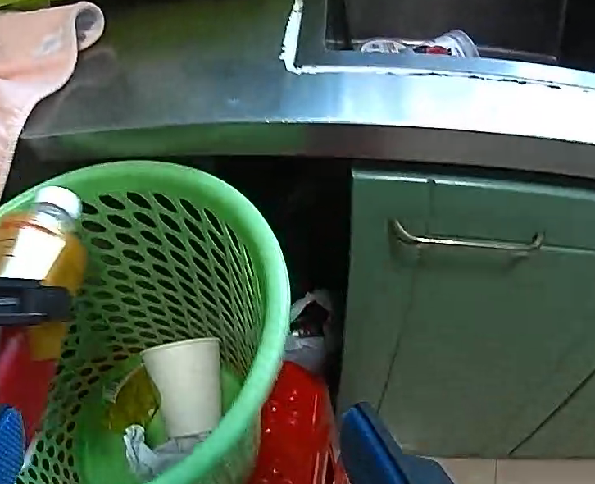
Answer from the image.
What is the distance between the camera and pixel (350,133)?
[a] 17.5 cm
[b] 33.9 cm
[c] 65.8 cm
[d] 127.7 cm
b

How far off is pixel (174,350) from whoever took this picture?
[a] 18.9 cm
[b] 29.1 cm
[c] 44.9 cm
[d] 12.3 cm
c

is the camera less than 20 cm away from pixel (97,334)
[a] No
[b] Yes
a

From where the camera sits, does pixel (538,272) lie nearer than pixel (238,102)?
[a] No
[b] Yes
a

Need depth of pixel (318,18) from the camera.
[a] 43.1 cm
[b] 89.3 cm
a

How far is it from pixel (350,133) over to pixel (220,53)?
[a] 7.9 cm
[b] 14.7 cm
b

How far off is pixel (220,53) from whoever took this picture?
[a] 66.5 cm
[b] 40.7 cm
b

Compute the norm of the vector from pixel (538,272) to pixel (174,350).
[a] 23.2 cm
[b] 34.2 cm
b

